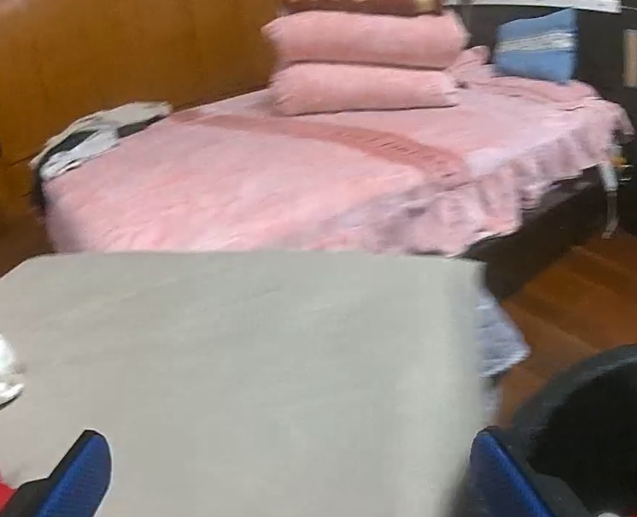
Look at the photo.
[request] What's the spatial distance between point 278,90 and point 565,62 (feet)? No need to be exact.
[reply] 4 ft
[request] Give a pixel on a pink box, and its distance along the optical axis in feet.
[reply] can't see any pink box
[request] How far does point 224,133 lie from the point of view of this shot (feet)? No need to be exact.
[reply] 4 ft
